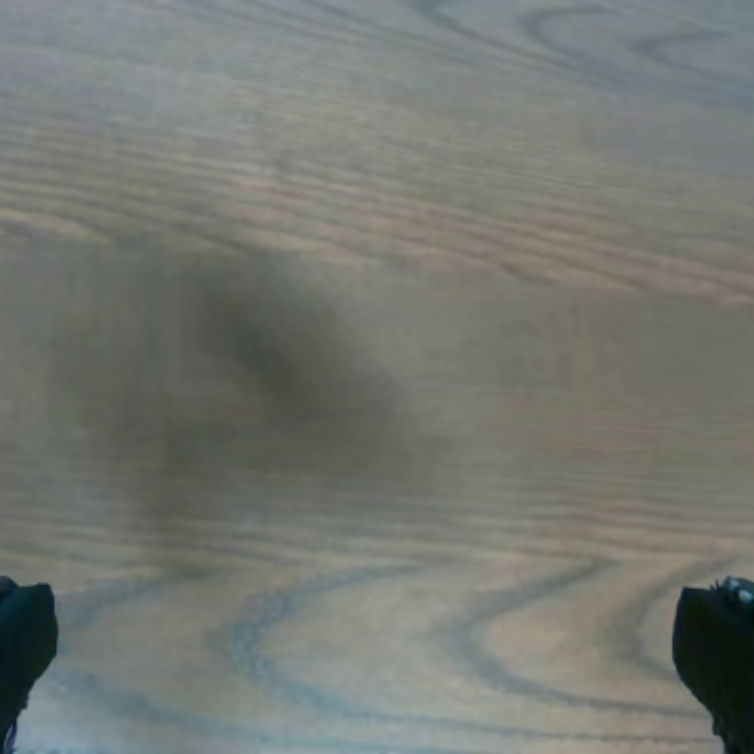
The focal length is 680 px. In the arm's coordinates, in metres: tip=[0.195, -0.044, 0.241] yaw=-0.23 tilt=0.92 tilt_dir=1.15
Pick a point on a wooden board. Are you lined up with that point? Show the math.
Wooden board: pixel (327, 325)
Where the gripper would land, going straight down: (237, 670)
Gap right in the picture ≈ 0.034 m
Gap up in the picture ≈ 0.187 m
Picture right, in the arm's axes = (cos(yaw), sin(yaw)) = (cos(-0.23), sin(-0.23)) = (0.974, -0.228)
Picture up, in the arm's axes = (-sin(yaw), cos(yaw)) = (0.228, 0.974)
Move = gap right × picture right + gap up × picture up = 0.034 × (0.974, -0.228) + 0.187 × (0.228, 0.974) = (0.076, 0.174) m
Target = tip + move = (0.195, -0.044) + (0.076, 0.174) = (0.271, 0.130) m
Distance to move = √(0.076² + 0.174²) = 0.190 m
Lined up (within 0.02 m)? 0.190 ≥ 0.02, so no
